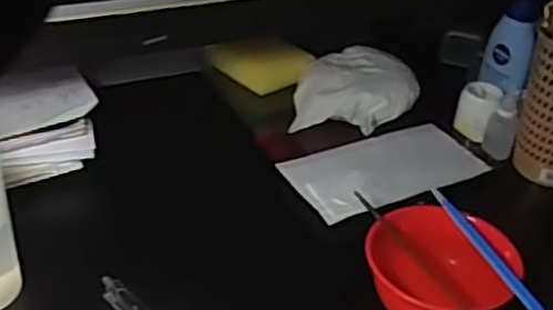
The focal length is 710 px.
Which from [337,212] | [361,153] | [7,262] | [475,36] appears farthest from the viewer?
[475,36]

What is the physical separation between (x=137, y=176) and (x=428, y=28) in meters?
0.41

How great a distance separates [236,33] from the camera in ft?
2.67

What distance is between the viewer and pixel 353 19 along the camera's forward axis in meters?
0.98

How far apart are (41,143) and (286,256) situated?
23.5 centimetres

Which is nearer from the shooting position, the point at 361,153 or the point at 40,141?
the point at 40,141

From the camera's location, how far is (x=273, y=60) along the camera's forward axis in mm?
781

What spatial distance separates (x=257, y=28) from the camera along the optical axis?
80.1 centimetres

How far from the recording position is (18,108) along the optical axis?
0.65 meters

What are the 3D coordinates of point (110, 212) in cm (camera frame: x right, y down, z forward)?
(-17.9, 6.3, 77.2)

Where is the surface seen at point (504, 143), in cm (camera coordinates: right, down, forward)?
(23.1, -1.1, 70.6)

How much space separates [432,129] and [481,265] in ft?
0.82

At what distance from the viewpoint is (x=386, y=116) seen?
2.327ft

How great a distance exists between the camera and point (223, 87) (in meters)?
0.78

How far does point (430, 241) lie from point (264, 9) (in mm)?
366

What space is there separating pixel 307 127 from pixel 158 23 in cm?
23.4

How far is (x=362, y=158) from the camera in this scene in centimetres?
67.8

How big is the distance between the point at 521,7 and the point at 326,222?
0.30 metres

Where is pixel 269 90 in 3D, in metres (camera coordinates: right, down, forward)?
(-0.007, -0.069, 0.758)

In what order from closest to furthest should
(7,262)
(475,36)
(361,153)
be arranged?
1. (7,262)
2. (361,153)
3. (475,36)

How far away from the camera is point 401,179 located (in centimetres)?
64.9

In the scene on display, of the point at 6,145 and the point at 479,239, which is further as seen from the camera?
the point at 6,145

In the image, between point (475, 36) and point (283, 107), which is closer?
point (283, 107)
